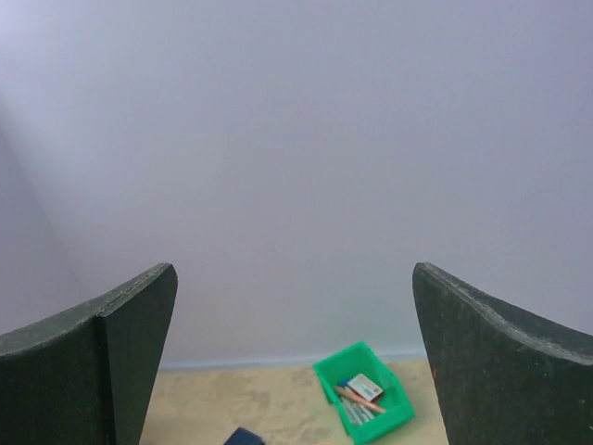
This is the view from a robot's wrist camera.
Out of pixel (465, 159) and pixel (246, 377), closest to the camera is pixel (465, 159).
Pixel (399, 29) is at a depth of 25.4 in.
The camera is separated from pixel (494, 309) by 3.8 in.
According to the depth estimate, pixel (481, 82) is 25.5 in from the camera.
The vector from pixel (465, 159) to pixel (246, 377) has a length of 27.1 in.
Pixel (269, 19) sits 27.0 in from the camera.
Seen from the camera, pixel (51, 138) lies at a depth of 35.1 in.
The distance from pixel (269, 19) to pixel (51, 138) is 22.2 in.
